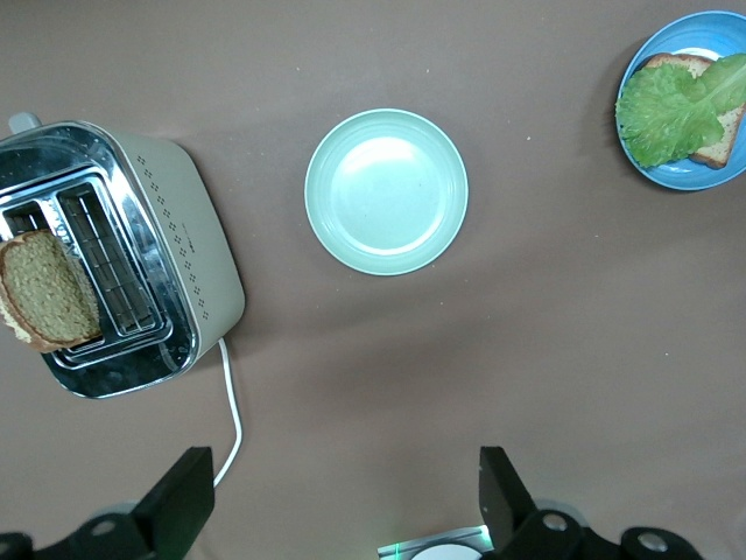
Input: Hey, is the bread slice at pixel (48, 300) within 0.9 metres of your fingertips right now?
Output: Yes
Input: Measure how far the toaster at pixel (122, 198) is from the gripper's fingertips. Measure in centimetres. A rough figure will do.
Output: 34 centimetres
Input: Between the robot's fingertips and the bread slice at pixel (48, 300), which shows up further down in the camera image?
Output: The robot's fingertips
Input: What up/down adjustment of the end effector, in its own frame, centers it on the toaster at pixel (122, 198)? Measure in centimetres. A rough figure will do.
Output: Up: 12 centimetres
